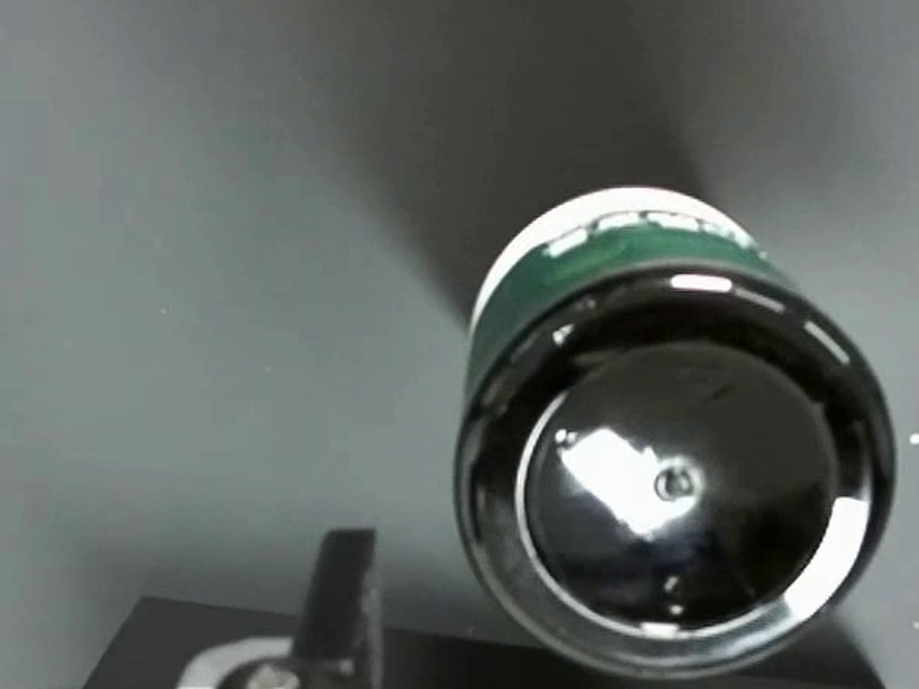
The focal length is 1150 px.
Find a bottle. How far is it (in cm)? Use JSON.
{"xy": [672, 459], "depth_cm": 16.0}
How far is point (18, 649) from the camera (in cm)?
30.6
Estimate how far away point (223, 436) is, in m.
0.28
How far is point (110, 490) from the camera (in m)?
0.29
